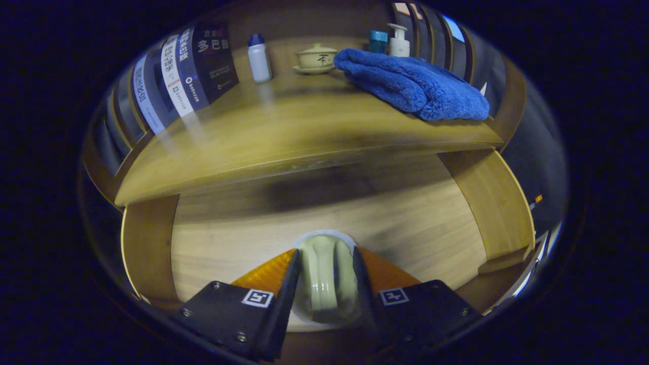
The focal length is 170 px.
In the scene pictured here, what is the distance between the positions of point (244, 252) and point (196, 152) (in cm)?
14.1

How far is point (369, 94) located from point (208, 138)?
17.6 centimetres

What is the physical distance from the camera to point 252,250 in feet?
0.567

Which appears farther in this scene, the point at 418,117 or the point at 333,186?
the point at 333,186

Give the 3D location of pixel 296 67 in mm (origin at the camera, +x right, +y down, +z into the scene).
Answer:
(-57, -252, 217)

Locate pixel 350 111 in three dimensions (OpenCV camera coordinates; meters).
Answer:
(0.019, -0.077, 0.128)

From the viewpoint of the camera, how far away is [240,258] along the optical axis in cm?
16.5

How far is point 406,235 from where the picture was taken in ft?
0.583

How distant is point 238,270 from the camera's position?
0.156 meters

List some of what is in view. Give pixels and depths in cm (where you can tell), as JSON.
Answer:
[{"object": "open drawer", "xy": [405, 213], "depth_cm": 19.6}, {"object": "pale green cup", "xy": [325, 276]}, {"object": "folded blue towel", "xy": [412, 84], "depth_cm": 9.3}, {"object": "teal-capped container", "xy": [377, 41]}, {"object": "lidded cream tea bowl", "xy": [317, 57]}, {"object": "saucer", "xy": [346, 238]}]

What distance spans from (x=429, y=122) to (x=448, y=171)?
0.539 ft

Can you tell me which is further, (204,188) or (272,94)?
(272,94)

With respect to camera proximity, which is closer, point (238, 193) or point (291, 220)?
point (291, 220)

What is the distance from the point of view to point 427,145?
0.346ft

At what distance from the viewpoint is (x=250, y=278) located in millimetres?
84

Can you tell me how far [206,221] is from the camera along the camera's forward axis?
0.195 metres

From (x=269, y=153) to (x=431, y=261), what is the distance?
0.212m

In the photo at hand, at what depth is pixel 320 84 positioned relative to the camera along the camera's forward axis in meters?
0.181
